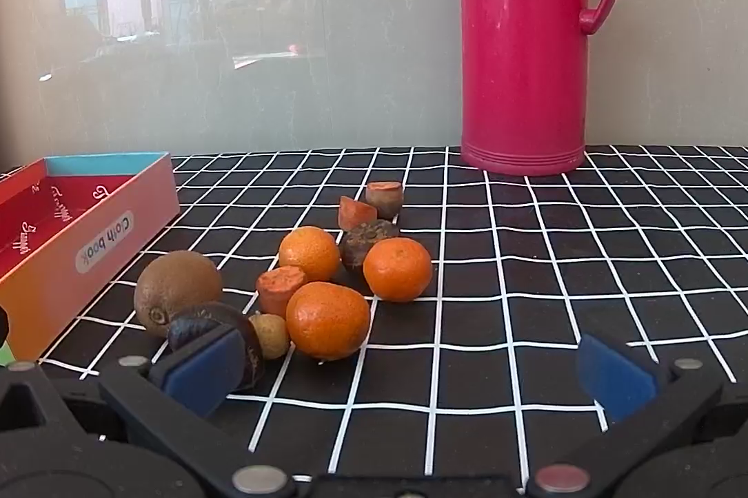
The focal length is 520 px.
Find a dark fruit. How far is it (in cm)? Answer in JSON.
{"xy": [357, 242], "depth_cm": 32.8}
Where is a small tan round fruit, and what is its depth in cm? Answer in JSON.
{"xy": [269, 326], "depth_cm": 25.0}
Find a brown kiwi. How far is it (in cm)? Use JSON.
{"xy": [181, 279], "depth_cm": 25.7}
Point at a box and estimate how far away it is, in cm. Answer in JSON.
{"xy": [100, 226], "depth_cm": 30.9}
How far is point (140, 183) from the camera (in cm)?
36.1
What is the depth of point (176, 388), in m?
0.091
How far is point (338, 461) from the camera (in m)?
0.191
